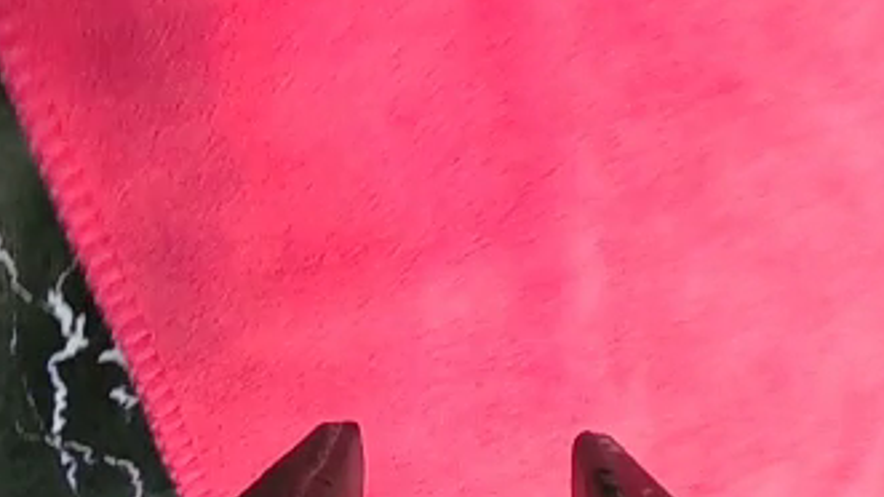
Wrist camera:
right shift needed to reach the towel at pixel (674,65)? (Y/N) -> Y
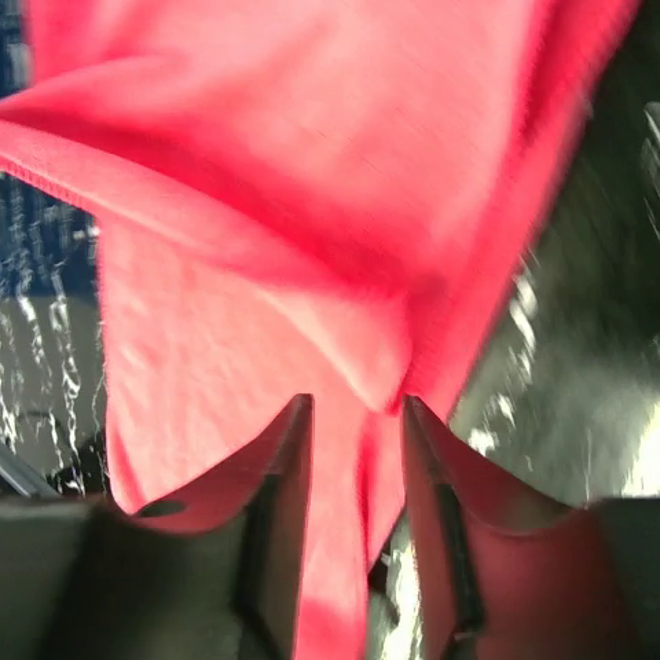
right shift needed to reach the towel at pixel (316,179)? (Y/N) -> N
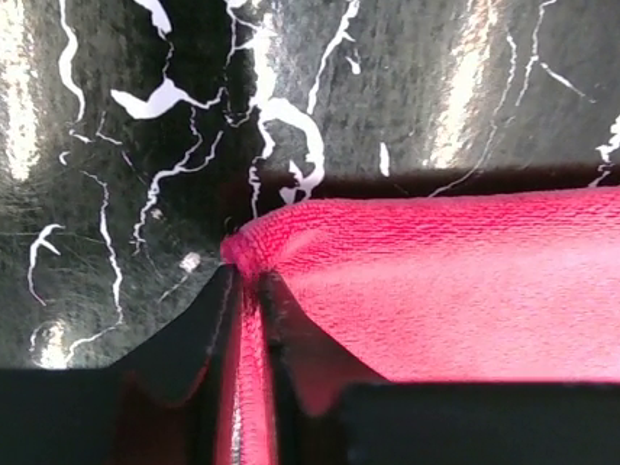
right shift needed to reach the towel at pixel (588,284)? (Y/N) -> Y
